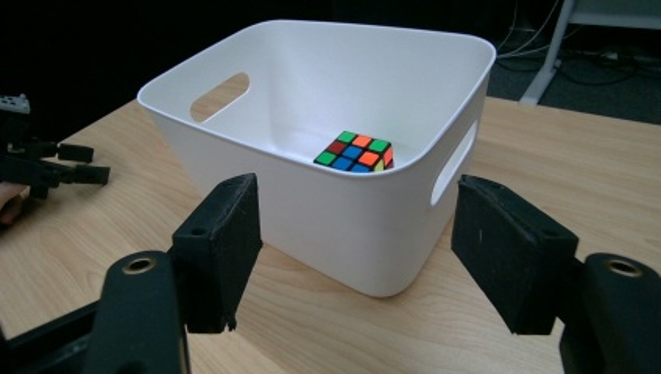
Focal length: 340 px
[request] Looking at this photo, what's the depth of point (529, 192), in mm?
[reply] Roughly 333 millimeters.
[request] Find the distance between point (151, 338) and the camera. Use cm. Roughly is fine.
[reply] Roughly 5 centimeters.
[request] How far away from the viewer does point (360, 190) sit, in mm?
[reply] Roughly 178 millimeters.
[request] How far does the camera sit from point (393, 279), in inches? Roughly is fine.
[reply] Roughly 10 inches.
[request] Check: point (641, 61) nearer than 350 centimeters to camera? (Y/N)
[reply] Y.
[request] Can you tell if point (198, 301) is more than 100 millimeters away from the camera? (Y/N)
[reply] N.
